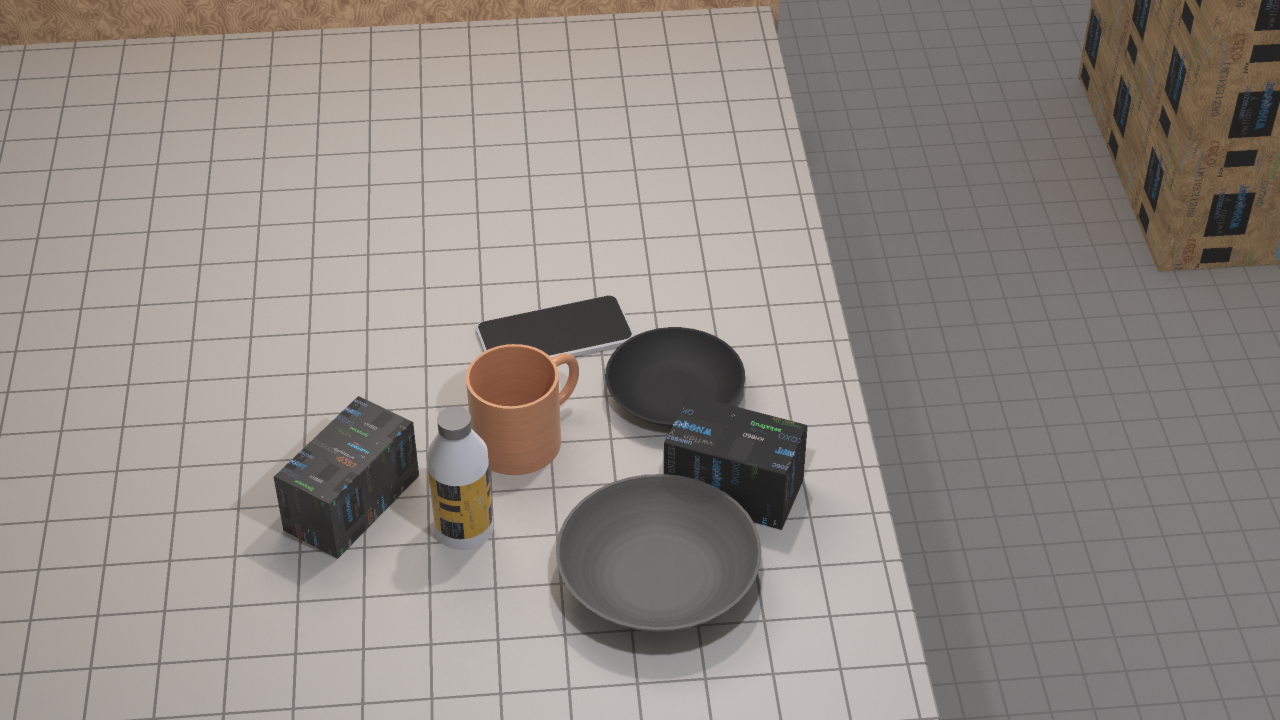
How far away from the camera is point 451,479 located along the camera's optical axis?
183.1 centimetres

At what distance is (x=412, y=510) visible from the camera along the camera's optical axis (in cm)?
193.2

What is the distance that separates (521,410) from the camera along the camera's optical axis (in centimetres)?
190.5

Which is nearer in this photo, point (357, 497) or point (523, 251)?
point (357, 497)

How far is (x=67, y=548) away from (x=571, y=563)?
472 millimetres

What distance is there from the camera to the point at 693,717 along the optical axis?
1758 millimetres

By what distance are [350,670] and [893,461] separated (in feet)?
4.64

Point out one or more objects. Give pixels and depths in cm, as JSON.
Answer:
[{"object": "box", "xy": [739, 456], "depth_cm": 187.6}, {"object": "bottle", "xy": [459, 482], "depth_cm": 183.3}]

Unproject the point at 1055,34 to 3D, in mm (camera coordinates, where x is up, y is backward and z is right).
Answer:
(613, -3853, 783)

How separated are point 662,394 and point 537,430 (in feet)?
0.53

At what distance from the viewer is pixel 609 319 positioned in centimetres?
211.2

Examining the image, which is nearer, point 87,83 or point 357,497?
point 357,497

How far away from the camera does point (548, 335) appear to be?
209.4 centimetres

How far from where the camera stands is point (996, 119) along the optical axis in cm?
366.2

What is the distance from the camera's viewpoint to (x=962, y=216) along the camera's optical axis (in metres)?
3.47

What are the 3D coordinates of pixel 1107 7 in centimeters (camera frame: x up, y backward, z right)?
(61.0, -354.2, 81.0)

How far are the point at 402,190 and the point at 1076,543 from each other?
1.20 meters

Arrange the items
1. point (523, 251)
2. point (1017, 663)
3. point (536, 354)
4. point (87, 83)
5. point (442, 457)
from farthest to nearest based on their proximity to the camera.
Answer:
point (1017, 663), point (87, 83), point (523, 251), point (536, 354), point (442, 457)
